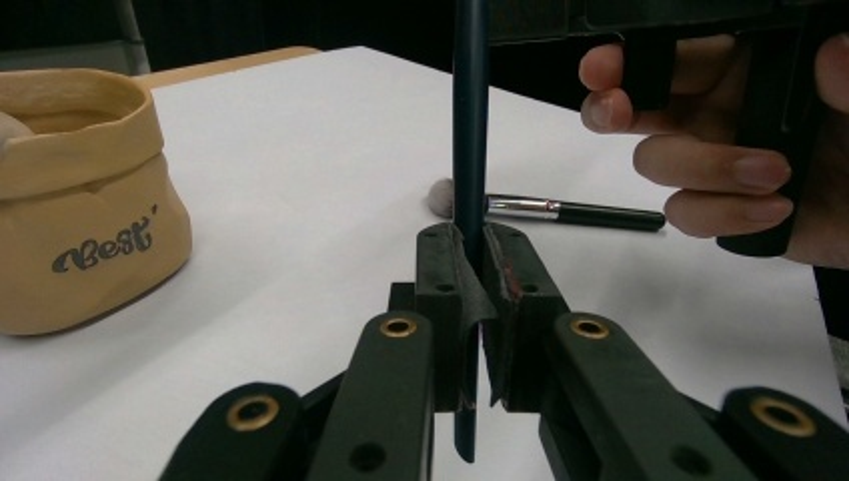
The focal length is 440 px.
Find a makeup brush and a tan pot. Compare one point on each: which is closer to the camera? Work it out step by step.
Makeup brush: pixel (511, 205), depth ≈ 26.7 cm
Tan pot: pixel (95, 229), depth ≈ 15.5 cm
Comparison: 15.5 < 26.7
Closer to the camera: tan pot
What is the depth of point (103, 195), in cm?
15.3
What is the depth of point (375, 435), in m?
0.050
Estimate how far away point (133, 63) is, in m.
1.440
